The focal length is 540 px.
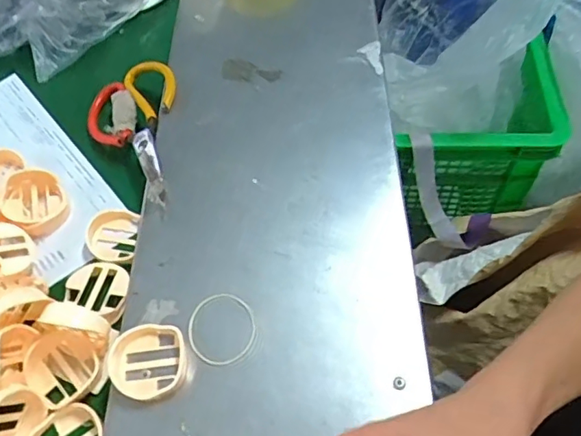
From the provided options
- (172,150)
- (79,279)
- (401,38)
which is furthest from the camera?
(401,38)

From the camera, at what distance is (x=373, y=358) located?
0.411 m

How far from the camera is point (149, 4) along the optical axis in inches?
27.35

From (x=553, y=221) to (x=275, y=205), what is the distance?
400 mm

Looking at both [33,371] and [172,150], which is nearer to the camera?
[33,371]

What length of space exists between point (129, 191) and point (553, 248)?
0.535 meters

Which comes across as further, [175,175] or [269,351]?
[175,175]

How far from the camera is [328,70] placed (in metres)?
0.585

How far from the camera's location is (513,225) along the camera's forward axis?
0.784 metres

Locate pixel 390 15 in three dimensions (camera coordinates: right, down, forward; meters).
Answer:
(0.175, -0.355, 0.947)

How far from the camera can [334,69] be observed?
583 millimetres

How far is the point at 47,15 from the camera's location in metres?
0.628

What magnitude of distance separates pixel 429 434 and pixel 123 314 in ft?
0.919

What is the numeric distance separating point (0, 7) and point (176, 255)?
410 mm

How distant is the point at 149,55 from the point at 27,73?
14.3 centimetres

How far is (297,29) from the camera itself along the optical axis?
60.2 centimetres

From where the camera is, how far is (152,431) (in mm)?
386

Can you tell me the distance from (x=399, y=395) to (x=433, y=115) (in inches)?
17.27

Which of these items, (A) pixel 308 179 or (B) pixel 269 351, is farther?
(A) pixel 308 179

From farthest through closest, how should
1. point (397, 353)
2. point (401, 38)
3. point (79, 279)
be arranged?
point (401, 38) > point (79, 279) > point (397, 353)

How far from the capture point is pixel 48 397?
42.8cm

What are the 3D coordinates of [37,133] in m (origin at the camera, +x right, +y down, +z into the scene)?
(-0.278, -0.093, 0.595)

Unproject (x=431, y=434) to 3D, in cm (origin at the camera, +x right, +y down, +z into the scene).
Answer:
(6.7, 10.2, 25.6)
